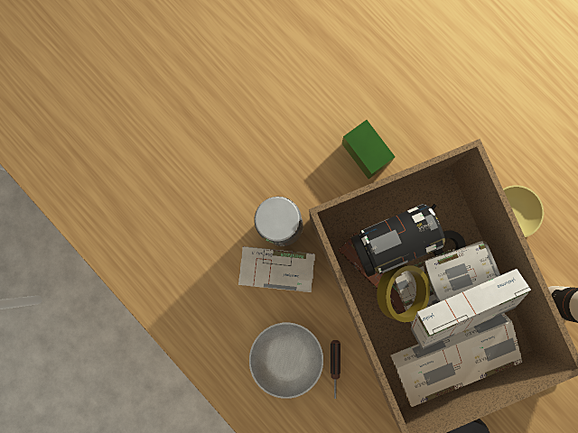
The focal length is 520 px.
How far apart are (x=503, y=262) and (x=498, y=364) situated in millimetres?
181

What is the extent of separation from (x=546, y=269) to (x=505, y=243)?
164 mm

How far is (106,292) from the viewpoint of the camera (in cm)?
167.1

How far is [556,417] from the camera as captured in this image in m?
0.937

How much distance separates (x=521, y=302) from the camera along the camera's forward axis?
35.60 inches

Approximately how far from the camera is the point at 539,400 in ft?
3.088

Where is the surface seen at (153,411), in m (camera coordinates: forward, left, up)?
(1.629, 0.422, -0.608)

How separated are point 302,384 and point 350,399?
96mm

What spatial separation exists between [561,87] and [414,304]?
1.759 ft

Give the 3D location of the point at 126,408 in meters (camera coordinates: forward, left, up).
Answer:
(1.634, 0.504, -0.598)

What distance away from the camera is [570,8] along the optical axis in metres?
1.008

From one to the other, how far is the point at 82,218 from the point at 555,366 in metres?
0.888

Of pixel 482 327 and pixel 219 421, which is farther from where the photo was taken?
pixel 219 421

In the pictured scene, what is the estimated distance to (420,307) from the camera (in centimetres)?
84.4

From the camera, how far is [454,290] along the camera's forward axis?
836 millimetres

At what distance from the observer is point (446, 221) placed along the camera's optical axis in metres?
0.978

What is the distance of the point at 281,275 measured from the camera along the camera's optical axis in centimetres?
91.3

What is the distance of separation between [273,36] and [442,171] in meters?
0.429

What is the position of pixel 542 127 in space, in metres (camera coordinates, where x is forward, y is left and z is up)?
(0.989, -0.496, 0.174)
